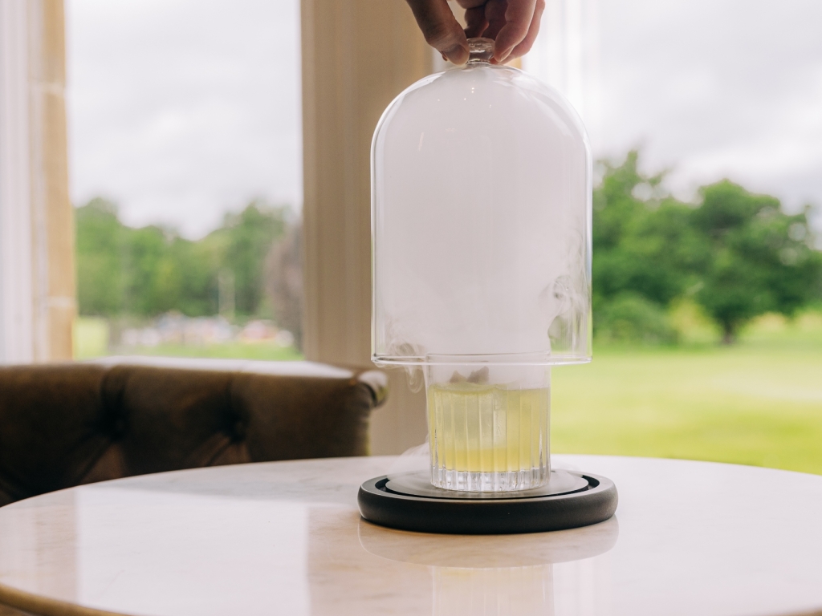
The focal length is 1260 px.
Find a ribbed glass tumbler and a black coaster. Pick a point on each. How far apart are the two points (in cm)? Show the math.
Ribbed glass tumbler: at (488, 427), depth ≈ 86.3 cm
Black coaster: at (490, 507), depth ≈ 80.9 cm
Gap across the image ≈ 4.7 cm
Depth gap = 86.3 - 80.9 = 5.4 cm
Straight-line distance = sqrt(gap across the image^2 + depth gap^2) = sqrt(4.7^2 + 5.4^2) = 7.2 cm
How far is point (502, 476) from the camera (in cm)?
86.5
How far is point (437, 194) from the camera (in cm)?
92.2
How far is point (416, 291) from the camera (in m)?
0.91
